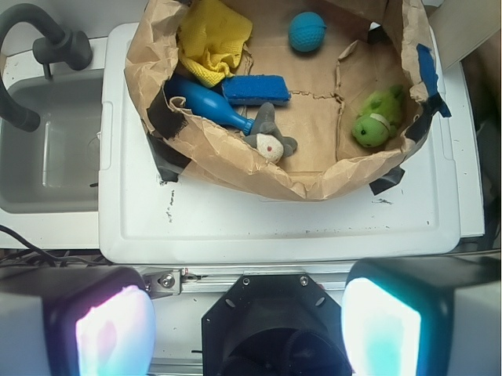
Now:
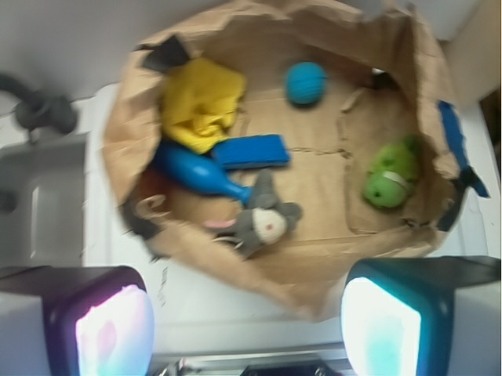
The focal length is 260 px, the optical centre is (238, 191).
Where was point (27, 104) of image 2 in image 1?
[48, 37]
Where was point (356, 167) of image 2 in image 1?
[347, 111]
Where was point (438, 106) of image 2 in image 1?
[417, 48]
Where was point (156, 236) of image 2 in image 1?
[179, 133]
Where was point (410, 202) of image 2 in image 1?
[391, 143]
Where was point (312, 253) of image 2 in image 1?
[303, 181]
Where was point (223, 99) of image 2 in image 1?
[232, 41]
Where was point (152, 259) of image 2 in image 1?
[162, 182]
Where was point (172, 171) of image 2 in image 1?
hidden
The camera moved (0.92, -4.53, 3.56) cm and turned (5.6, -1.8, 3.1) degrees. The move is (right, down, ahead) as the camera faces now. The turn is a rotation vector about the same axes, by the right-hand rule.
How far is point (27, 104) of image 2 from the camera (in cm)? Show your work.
Match in image 1: (48, 37)
Lens distortion: too large to triangulate
Depth ≈ 26.4 cm
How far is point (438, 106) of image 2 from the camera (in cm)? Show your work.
Match in image 1: (417, 48)
Lens distortion: too large to triangulate
Depth ≈ 16.0 cm
